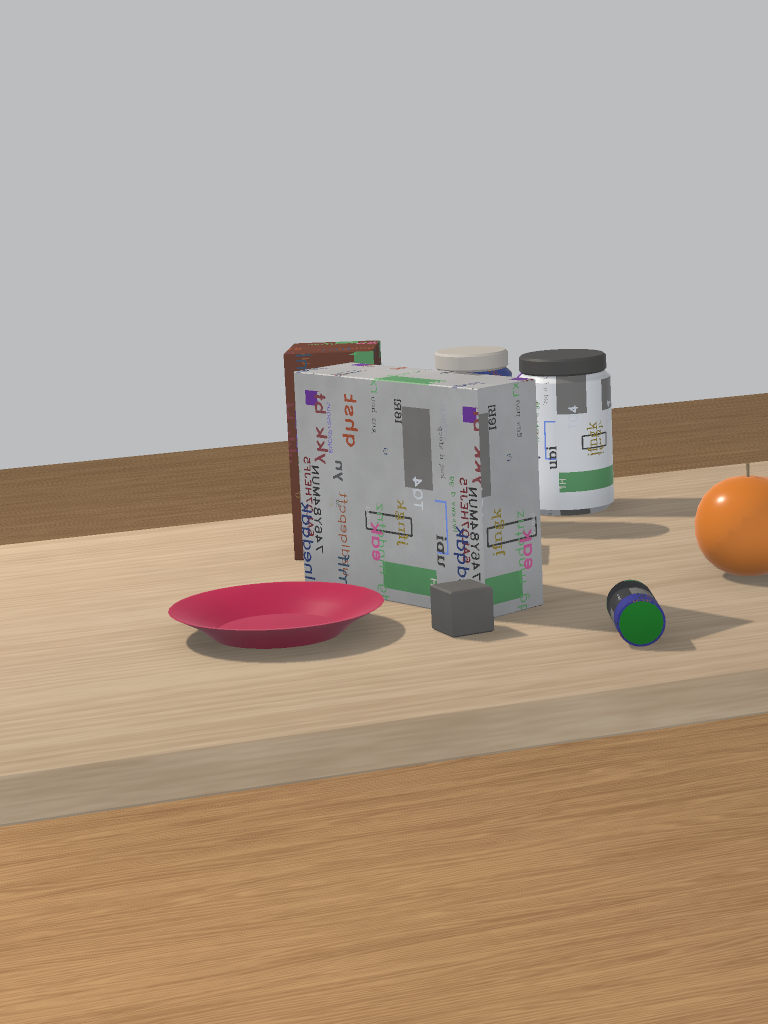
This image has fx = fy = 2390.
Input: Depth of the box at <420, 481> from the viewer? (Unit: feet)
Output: 5.7 ft
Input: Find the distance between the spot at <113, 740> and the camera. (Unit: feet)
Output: 4.7 ft
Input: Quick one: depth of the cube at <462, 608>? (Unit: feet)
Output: 5.4 ft
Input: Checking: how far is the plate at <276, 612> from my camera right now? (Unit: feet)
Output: 5.7 ft
